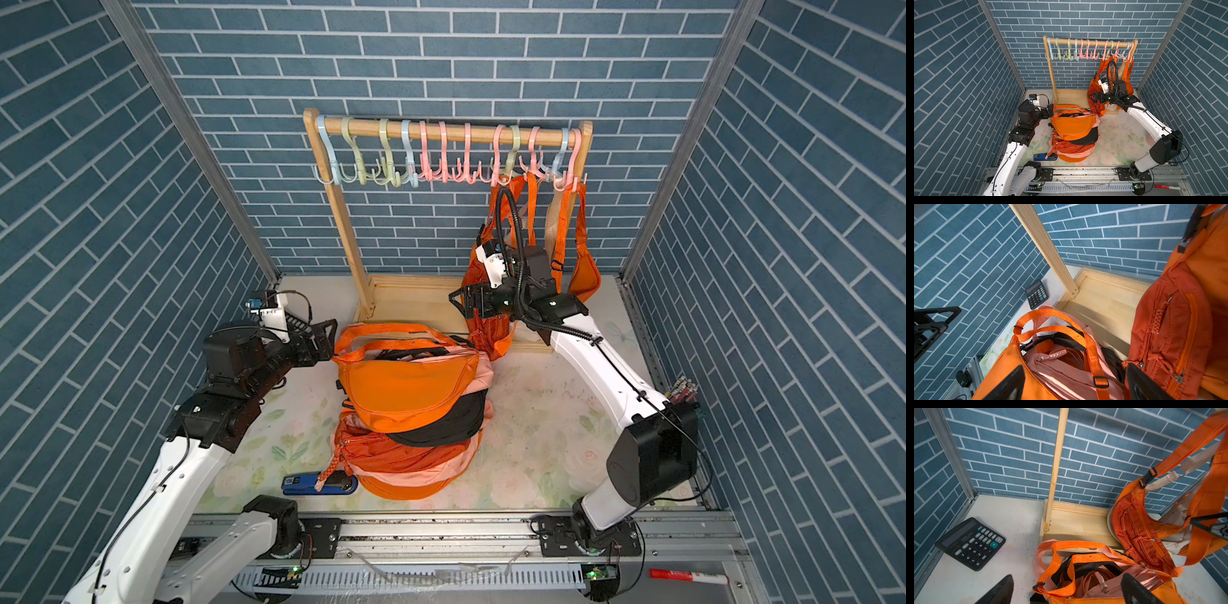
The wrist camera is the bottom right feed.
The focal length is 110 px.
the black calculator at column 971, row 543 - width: 5.8 inches.
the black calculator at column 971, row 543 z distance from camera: 13.6 inches.
